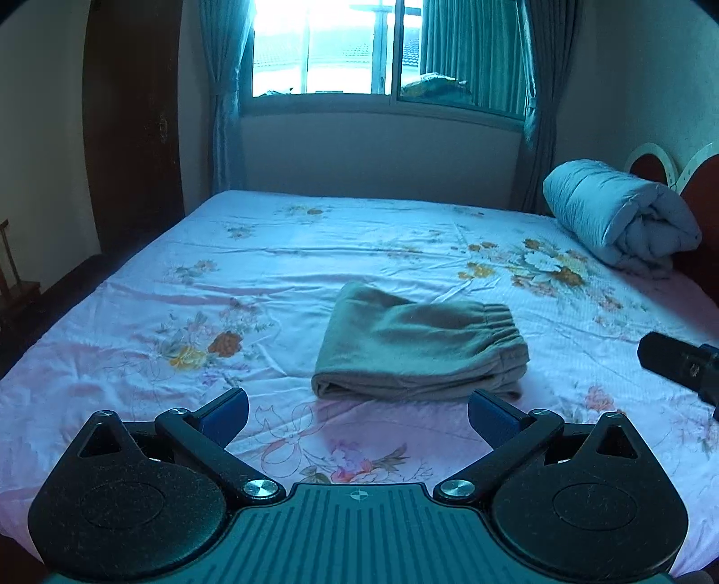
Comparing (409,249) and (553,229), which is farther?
(553,229)

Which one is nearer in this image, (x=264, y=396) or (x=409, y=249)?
(x=264, y=396)

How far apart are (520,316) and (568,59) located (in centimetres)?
171.1

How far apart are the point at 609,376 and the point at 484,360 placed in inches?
11.39

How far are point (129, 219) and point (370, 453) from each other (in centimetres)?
230.3

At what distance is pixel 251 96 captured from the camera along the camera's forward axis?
1.517m

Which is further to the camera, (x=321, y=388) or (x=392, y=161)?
(x=392, y=161)

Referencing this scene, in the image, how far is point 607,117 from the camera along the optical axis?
128.7cm

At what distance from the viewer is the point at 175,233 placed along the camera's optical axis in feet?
3.037

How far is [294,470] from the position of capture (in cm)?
33.6

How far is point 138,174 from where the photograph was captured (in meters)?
1.691

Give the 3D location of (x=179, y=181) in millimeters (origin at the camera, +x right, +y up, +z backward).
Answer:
(-1089, 783, -1731)

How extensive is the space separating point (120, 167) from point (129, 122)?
1.029ft

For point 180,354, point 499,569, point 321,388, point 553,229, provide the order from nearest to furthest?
point 499,569 < point 321,388 < point 180,354 < point 553,229

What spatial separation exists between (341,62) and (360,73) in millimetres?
138

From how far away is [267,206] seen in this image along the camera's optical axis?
1218mm

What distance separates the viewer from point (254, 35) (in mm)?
1332

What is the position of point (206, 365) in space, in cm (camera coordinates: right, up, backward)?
(-23.9, -8.7, -48.4)

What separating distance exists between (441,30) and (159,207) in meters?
2.896

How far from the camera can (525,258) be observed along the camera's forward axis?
879 millimetres

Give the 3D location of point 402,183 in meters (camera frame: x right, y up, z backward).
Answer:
(0.236, 0.678, -1.716)

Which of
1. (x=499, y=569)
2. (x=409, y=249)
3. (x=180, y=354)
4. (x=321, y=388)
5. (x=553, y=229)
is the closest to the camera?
(x=499, y=569)

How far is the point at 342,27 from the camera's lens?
58.18 inches
